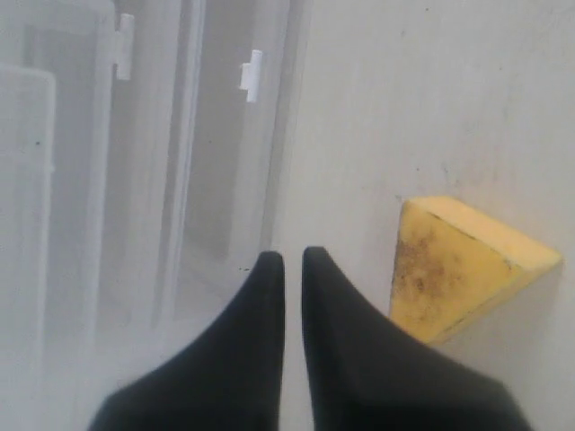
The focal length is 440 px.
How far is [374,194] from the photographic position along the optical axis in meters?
0.240

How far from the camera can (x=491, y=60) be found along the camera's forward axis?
0.193 meters

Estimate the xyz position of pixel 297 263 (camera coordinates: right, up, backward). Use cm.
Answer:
(0.8, -4.3, -28.3)

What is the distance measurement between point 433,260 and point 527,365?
2.28 inches

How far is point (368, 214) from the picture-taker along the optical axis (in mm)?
242

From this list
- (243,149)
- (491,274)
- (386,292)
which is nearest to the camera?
(491,274)

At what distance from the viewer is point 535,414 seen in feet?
0.567

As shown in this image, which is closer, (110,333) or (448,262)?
(448,262)

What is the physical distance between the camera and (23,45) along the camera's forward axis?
0.670 ft

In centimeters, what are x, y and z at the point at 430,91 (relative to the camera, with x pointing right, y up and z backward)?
(7.1, 5.1, -21.6)

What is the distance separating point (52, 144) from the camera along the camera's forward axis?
0.741 ft

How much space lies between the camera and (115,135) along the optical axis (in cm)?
24.8

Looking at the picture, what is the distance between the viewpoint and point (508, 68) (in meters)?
0.188

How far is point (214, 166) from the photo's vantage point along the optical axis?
1.056 ft

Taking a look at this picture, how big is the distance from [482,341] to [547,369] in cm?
2.6

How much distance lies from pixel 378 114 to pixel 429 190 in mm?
53

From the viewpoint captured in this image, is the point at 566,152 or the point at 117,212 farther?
the point at 117,212

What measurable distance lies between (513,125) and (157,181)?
0.192 m

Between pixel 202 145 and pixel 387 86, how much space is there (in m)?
0.135

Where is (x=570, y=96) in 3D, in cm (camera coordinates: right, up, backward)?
(10.8, 3.8, -16.9)

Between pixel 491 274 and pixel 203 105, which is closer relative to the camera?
pixel 491 274

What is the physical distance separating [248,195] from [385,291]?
134mm

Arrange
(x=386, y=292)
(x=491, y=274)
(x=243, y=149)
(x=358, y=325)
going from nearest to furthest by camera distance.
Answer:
1. (x=358, y=325)
2. (x=491, y=274)
3. (x=386, y=292)
4. (x=243, y=149)
